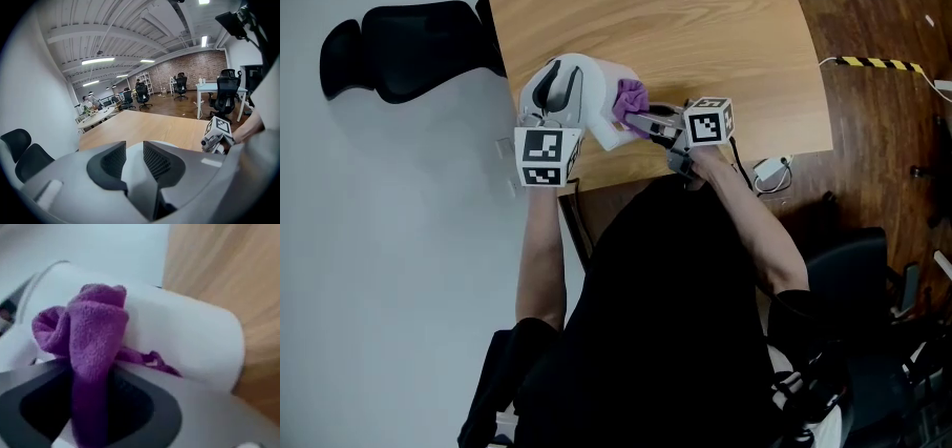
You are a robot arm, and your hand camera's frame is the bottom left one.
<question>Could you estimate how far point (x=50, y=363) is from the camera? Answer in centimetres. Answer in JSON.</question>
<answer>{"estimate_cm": 8}</answer>
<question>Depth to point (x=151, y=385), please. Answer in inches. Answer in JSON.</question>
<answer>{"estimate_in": 3}</answer>
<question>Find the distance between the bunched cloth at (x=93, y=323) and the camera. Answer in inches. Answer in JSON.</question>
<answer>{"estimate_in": 3}</answer>
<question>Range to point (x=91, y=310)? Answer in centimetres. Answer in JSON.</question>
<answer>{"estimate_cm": 9}</answer>
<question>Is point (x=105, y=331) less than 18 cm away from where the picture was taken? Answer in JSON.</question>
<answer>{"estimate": true}</answer>
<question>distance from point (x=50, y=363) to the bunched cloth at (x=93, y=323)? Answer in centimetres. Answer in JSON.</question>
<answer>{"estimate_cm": 4}</answer>
